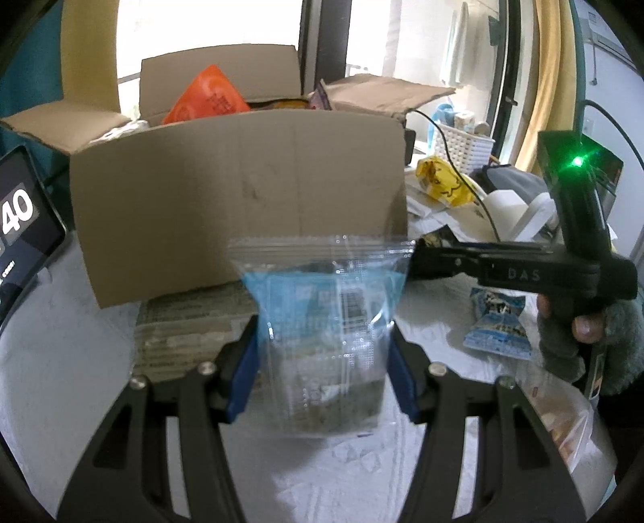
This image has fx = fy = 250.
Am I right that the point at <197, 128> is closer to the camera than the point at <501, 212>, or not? yes
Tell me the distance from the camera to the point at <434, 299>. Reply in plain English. Looks like 19.7 centimeters.
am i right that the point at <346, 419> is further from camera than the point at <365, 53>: no
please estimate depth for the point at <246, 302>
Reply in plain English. Around 15.4 centimeters.
